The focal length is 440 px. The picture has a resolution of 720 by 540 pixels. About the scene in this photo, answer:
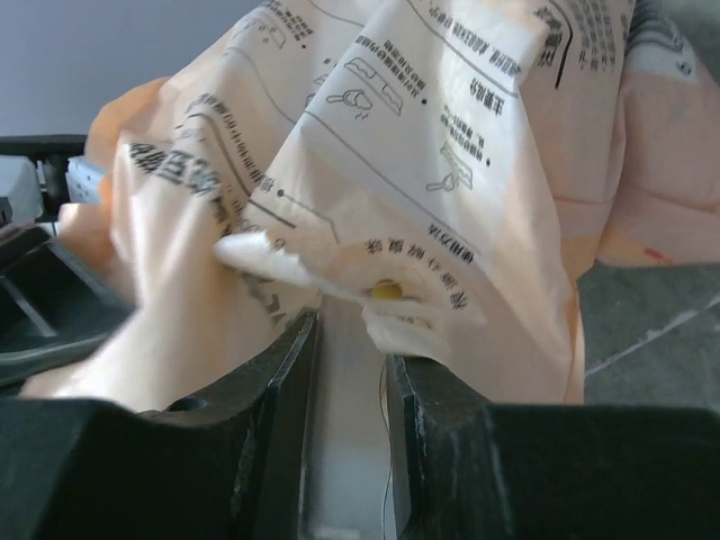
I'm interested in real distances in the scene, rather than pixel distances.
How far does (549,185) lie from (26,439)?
0.13 m

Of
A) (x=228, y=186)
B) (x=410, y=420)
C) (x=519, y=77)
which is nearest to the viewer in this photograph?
(x=410, y=420)

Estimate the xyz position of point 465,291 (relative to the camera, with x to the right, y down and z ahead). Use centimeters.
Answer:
(2.6, 0.7, 12.0)

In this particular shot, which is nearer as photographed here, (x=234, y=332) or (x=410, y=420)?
(x=410, y=420)

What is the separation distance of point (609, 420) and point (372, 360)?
0.317 ft

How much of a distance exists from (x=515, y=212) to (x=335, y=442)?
0.258 feet

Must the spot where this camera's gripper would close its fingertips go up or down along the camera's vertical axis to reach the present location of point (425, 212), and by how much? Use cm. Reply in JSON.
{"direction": "up", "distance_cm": 3.4}

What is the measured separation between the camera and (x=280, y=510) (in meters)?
0.08

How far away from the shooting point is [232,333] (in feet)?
0.43

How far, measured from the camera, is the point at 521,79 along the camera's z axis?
119mm

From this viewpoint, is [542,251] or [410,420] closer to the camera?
[410,420]

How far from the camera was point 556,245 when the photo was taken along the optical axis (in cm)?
12.2

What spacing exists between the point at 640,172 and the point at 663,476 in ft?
0.43

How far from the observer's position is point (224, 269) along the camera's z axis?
0.14 metres

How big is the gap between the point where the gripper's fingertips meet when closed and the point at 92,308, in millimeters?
92

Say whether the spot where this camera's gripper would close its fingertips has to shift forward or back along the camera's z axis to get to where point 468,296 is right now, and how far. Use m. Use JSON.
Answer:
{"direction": "back", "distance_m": 0.029}

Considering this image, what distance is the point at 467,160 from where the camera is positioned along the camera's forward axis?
5.00 inches

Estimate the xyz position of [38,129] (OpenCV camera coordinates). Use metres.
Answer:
(-0.442, -0.185, 0.586)

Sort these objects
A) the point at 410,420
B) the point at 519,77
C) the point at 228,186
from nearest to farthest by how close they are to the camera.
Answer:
1. the point at 410,420
2. the point at 519,77
3. the point at 228,186

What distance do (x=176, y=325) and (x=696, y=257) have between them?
0.542ft

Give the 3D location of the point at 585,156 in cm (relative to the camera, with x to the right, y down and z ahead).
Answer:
(6.6, -3.4, 13.4)

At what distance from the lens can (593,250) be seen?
147 millimetres

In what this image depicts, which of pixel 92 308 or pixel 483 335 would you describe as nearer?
pixel 483 335

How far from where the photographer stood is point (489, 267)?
0.409ft

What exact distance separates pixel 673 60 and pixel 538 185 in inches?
2.44

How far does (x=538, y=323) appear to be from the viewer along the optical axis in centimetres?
12.3

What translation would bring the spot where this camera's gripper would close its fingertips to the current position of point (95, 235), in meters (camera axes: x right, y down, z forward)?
(-0.109, -0.032, 0.034)
